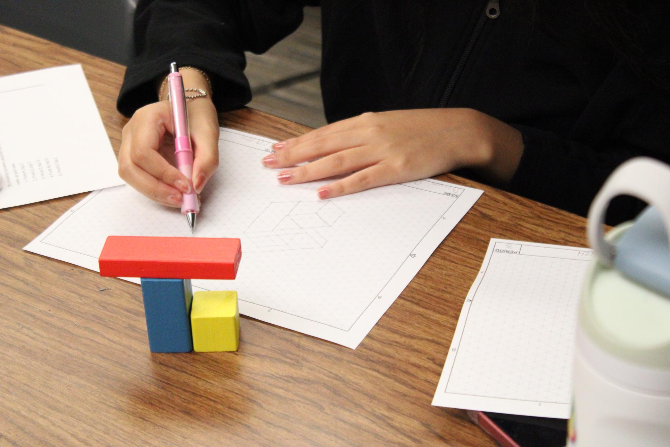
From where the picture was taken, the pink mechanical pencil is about 0.738 metres away.
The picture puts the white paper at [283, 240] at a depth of 0.704 metres.
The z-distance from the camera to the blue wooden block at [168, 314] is 0.600 metres.
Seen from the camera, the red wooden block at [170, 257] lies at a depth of 0.581 metres.
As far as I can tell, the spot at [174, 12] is 0.918 metres from the camera.
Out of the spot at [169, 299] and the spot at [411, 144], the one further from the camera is the spot at [411, 144].
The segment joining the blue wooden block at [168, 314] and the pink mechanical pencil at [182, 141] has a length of 0.185 metres.
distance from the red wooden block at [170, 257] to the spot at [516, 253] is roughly 0.265 metres
